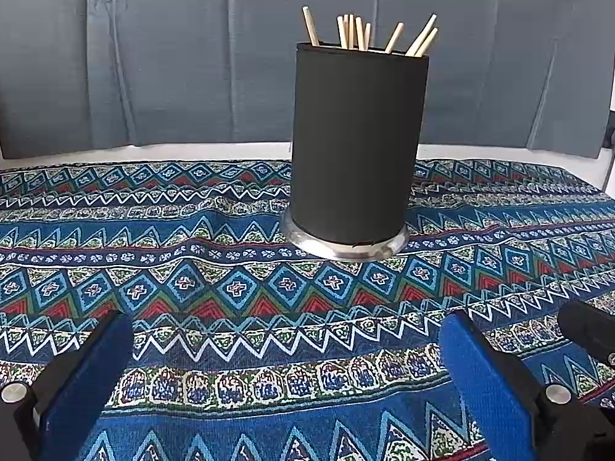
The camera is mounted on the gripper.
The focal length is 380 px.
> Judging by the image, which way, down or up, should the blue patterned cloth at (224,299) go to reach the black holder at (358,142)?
Up.
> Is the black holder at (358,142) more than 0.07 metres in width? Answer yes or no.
Yes.
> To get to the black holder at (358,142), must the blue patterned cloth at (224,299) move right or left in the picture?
Right.
